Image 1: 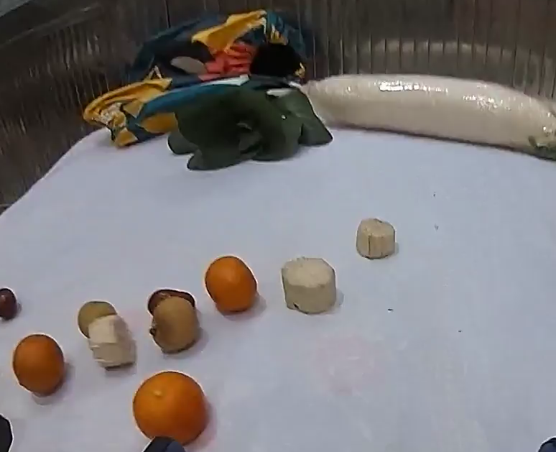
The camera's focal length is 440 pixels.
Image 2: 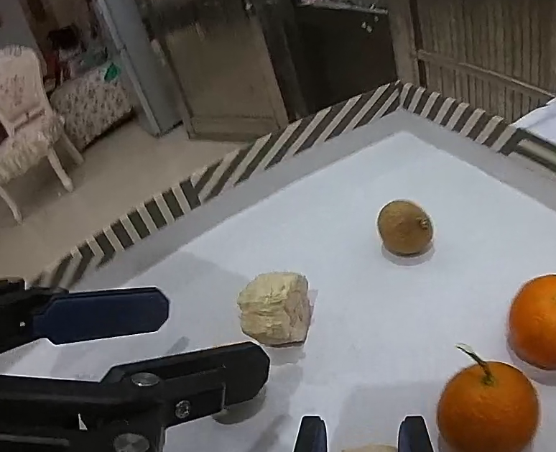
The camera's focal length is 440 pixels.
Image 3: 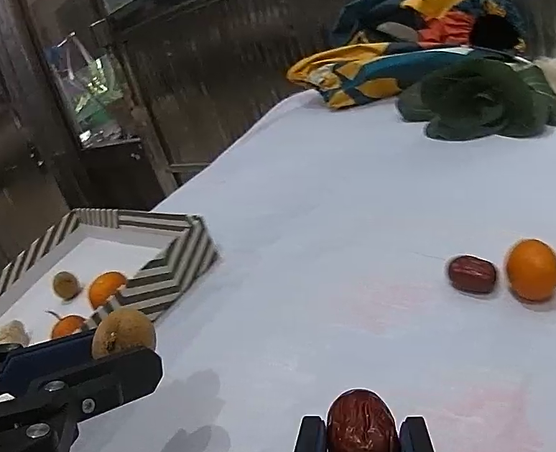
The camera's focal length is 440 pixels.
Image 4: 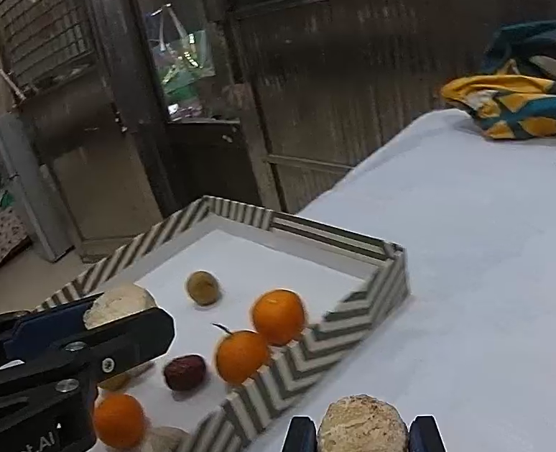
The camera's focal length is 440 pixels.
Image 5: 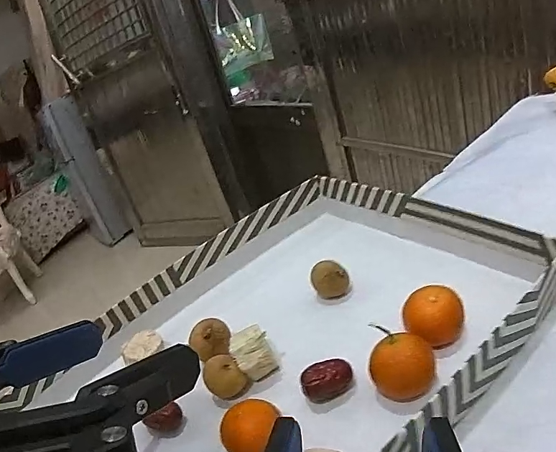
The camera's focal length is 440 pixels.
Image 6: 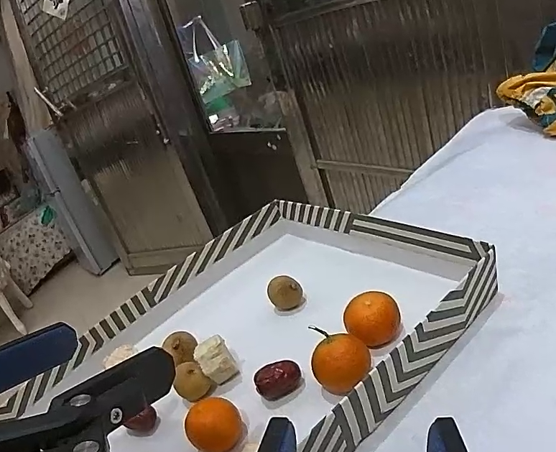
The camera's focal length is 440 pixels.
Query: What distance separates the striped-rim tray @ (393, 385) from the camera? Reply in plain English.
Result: About 20.2 centimetres from the camera.
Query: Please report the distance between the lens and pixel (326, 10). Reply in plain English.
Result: Roughly 94.8 centimetres.
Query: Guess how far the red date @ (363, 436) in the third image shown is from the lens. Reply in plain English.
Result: Around 10.3 centimetres.
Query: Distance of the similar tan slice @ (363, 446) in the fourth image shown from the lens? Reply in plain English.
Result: The camera is 10.1 centimetres from the similar tan slice @ (363, 446) in the fourth image shown.
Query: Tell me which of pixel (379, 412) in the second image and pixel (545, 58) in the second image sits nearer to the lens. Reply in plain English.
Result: Pixel (379, 412) in the second image, I think.
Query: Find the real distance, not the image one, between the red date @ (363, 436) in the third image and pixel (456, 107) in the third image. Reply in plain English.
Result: roughly 38.0 centimetres
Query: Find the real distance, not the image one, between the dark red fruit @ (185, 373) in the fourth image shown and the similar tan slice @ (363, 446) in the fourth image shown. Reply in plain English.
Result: The distance is about 16.4 centimetres.
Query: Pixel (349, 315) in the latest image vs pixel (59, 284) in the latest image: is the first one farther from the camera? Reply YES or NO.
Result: NO.
